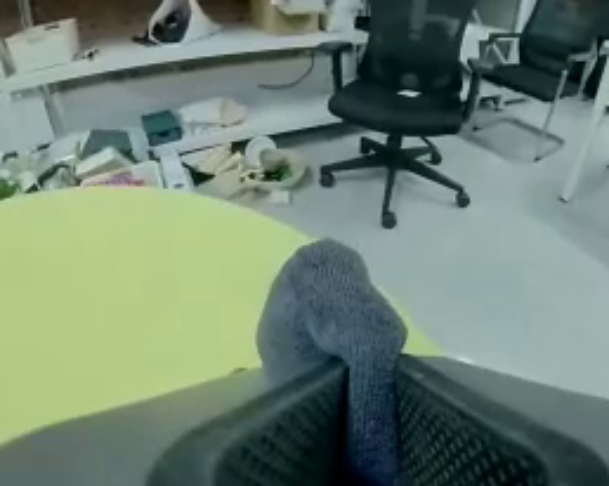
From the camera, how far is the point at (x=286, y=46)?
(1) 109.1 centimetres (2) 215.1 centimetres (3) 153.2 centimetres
3
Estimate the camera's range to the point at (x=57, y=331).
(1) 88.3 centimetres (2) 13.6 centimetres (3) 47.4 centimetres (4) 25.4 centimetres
4
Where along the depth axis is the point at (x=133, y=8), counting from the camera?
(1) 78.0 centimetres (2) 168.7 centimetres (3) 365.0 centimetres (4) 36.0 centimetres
2
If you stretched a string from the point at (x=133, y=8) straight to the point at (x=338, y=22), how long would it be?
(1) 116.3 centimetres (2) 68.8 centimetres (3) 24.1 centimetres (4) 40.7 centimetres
1
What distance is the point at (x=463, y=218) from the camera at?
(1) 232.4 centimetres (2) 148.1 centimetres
2
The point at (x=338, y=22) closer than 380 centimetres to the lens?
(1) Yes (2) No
1
